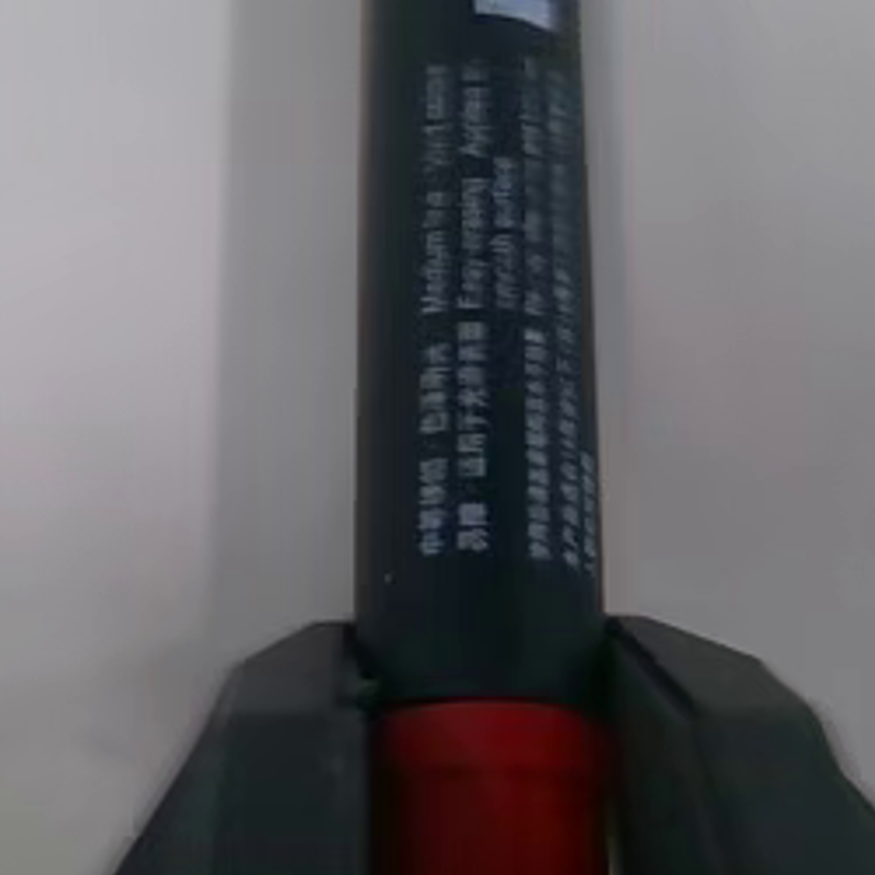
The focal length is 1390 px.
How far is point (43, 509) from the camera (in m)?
0.107
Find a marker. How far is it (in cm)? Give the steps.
Position in the image: (477, 400)
Opposite edges: (362, 497), (596, 492)
Apparent size = sqrt((596 - 362)^2 + (497 - 492)^2) = 234 px
True size: about 1.6 cm
Distance from the camera = focal length * true size / apparent size = 1390 * 1.6 / 234 = 9.5 cm
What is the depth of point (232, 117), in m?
0.120
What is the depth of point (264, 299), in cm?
11.4
